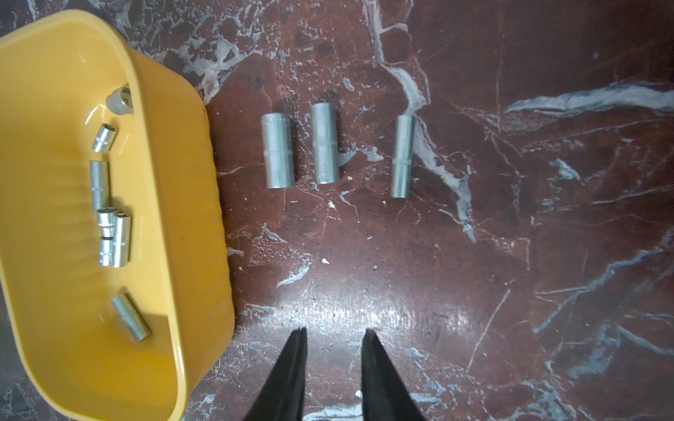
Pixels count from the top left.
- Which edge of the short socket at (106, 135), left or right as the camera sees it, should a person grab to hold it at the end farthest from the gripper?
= left
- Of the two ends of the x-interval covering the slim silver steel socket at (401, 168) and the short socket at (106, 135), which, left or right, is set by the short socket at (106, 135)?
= left
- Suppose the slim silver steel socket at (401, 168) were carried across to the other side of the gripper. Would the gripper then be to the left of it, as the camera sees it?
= no
